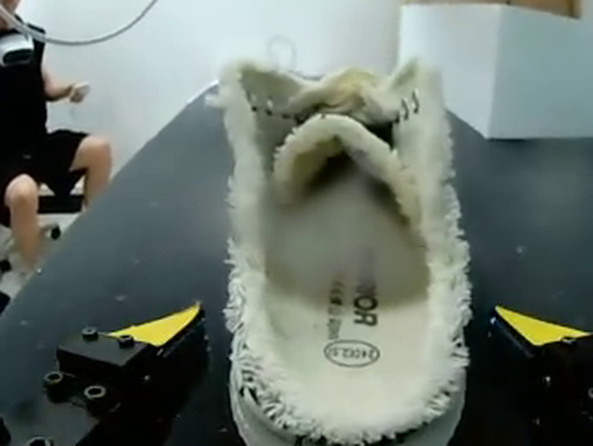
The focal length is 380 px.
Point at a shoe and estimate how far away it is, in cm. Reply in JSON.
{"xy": [346, 313], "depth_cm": 13.1}
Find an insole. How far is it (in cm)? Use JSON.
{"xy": [346, 275], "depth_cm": 15.0}
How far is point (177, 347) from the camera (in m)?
0.083
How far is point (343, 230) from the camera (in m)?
0.162
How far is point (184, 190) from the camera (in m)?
0.270
